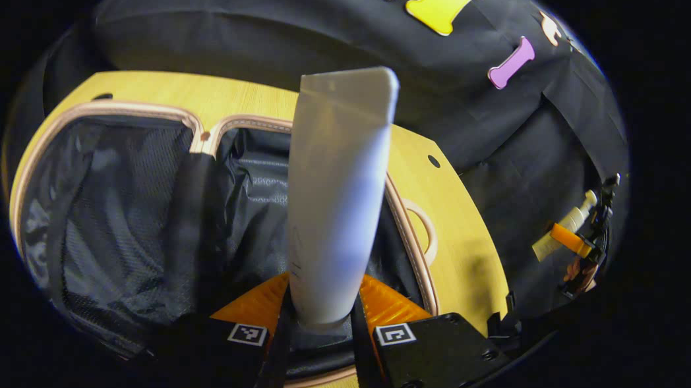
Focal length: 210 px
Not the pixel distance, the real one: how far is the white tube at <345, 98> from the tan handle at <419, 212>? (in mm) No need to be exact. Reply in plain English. The distance separating the white tube at <345, 98> and the tan handle at <419, 212> is roughly 365 mm.
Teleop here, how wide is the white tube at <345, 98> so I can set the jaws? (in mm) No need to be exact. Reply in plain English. A grasp on the white tube at <345, 98> requires a jaw opening of about 32 mm.
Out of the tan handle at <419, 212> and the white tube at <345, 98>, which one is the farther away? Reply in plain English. Between the white tube at <345, 98> and the tan handle at <419, 212>, the one that lies farther from the camera is the tan handle.
